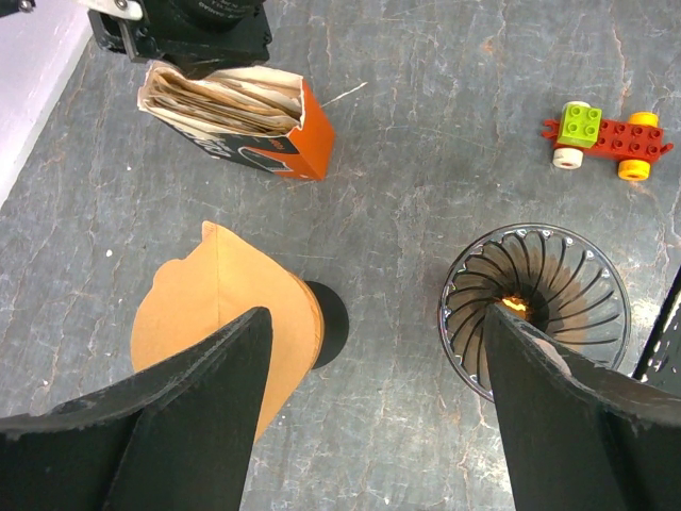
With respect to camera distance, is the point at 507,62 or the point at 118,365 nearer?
the point at 507,62

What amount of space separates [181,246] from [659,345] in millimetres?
500

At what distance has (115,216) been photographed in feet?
1.770

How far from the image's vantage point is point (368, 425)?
46.1 centimetres

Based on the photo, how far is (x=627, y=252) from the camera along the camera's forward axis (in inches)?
16.88

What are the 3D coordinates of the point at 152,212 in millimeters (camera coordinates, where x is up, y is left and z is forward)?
(48, 207, 531)

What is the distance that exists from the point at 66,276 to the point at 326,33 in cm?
39.8

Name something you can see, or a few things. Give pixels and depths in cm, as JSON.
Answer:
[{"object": "brown paper coffee filter", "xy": [211, 309], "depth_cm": 29.2}]

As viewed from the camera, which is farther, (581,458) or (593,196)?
(593,196)

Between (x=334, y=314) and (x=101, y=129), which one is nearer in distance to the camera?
(x=334, y=314)

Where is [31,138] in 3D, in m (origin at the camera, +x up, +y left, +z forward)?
(0.137, 0.361, 0.571)

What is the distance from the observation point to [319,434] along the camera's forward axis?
0.469 m

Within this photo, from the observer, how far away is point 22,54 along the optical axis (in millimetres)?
543

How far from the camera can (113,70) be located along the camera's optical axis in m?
0.561

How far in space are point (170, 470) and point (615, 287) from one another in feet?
0.838

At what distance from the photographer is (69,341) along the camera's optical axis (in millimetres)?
534

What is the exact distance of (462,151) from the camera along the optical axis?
47.1cm

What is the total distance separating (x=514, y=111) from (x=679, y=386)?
1.032 feet
